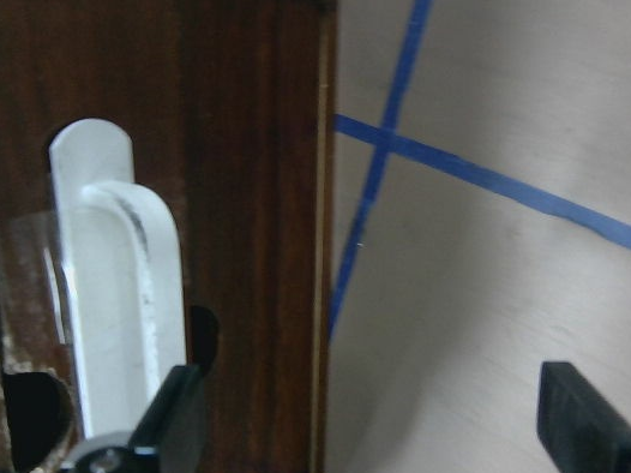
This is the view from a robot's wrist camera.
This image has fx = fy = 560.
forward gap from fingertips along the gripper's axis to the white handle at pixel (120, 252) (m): 0.047
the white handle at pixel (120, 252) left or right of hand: left
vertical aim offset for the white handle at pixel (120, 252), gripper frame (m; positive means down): -0.024
